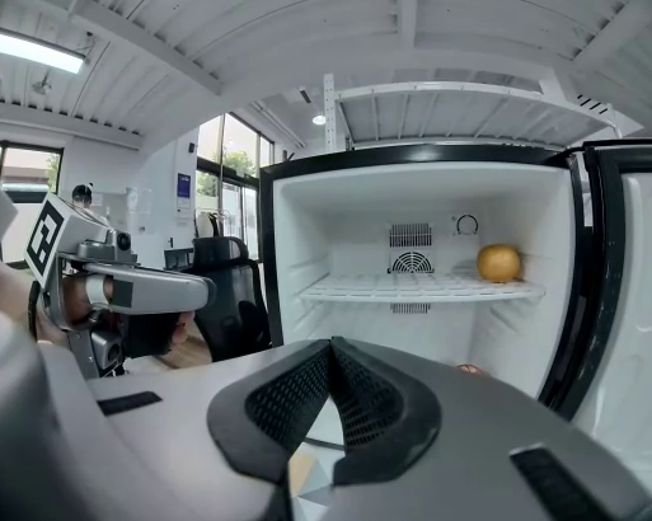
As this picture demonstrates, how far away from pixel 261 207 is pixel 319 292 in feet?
0.470

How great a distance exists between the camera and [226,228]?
4180 mm

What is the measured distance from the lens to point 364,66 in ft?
3.693

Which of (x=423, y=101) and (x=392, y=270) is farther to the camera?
(x=423, y=101)

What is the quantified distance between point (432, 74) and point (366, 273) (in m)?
3.085

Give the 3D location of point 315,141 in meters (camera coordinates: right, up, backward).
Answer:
(-0.356, 3.958, -5.691)

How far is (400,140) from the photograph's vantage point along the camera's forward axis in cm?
117.3

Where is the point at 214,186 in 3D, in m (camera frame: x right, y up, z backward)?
(-2.460, 1.584, -3.666)

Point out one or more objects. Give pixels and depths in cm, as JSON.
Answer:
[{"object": "round orange fruit", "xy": [500, 261], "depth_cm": 21.8}]

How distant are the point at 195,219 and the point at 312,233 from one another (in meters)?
3.780

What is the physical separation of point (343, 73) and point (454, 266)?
1804 millimetres

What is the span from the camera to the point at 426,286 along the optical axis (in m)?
0.270

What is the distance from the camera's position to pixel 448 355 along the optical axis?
382 millimetres

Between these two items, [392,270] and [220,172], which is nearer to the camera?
[392,270]

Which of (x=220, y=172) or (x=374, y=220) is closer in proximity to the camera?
(x=374, y=220)

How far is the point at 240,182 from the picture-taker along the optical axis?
14.384ft

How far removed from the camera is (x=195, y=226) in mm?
3161

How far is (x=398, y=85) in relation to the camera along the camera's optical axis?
63.8 centimetres
